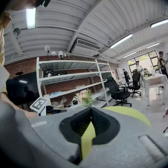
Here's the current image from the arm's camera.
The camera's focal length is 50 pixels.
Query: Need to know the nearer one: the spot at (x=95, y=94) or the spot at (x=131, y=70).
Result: the spot at (x=95, y=94)
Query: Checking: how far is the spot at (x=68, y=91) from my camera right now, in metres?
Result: 1.29 meters
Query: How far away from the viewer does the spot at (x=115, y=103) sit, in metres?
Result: 1.91 meters
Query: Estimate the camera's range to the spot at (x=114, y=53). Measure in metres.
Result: 3.33 meters
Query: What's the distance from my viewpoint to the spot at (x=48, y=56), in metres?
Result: 1.78 meters
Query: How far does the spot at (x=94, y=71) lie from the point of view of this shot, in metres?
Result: 2.80 meters
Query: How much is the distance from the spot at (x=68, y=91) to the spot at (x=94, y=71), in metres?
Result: 2.05 meters
